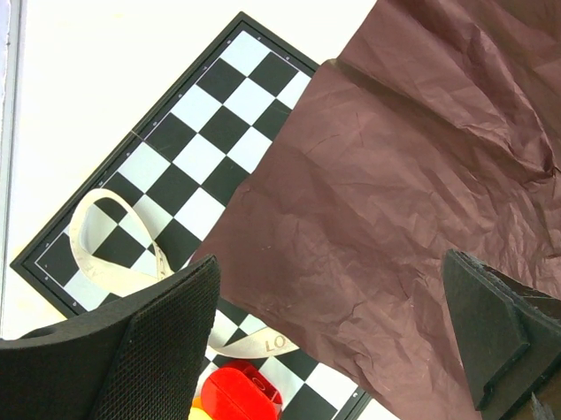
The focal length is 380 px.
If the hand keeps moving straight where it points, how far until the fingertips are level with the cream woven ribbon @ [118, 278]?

Roughly 85 mm.

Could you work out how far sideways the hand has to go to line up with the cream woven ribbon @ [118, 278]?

Around 187 mm to the left.

